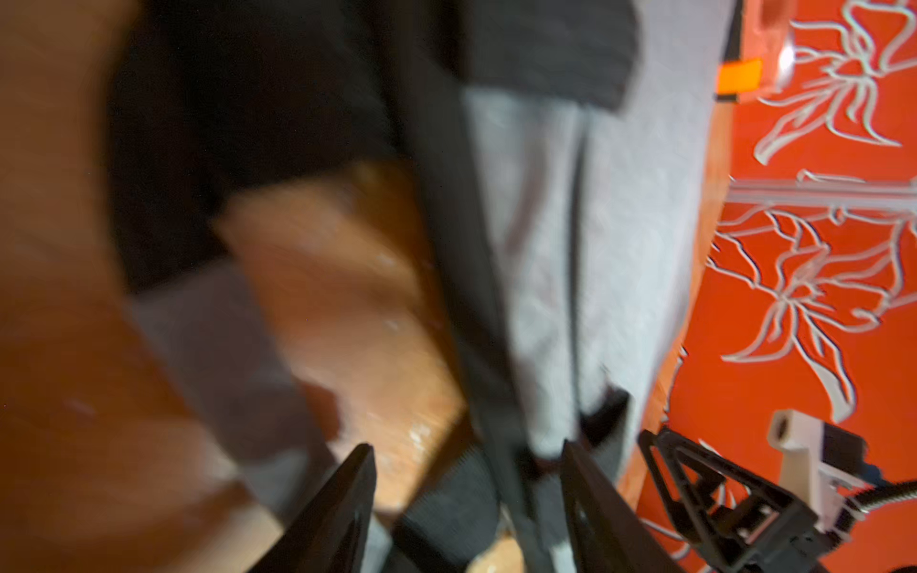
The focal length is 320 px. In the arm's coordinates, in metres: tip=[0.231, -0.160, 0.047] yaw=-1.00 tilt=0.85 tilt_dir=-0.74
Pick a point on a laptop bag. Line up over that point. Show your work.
Laptop bag: pixel (640, 258)
Going straight down, the gripper lands at: (396, 411)
Gap right in the picture: about 0.101 m
Gap up in the picture: about 0.043 m
Picture right, in the arm's axes = (cos(yaw), sin(yaw)) = (cos(-1.00), sin(-1.00)) = (0.540, -0.841)
Picture up, in the arm's axes = (-sin(yaw), cos(yaw)) = (0.841, 0.540)
Move = gap right * picture right + gap up * picture up = 0.101 * (0.540, -0.841) + 0.043 * (0.841, 0.540) = (0.091, -0.062) m
New position = tip + move = (0.231, -0.160) + (0.091, -0.062) = (0.322, -0.222) m
Distance to move = sqrt(0.091^2 + (-0.062)^2) = 0.110 m
Lined up before moving (within 0.02 m)? 0.110 >= 0.02, so no
